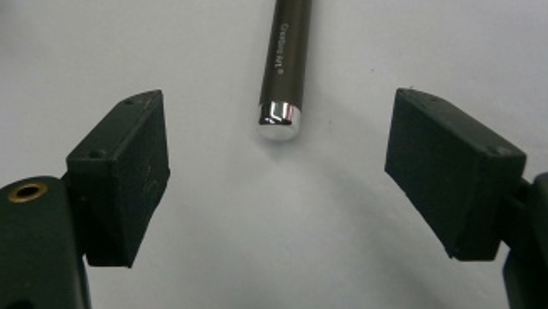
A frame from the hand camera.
the small bright metal cap located at (x=279, y=122) z-depth - 0.15 meters.
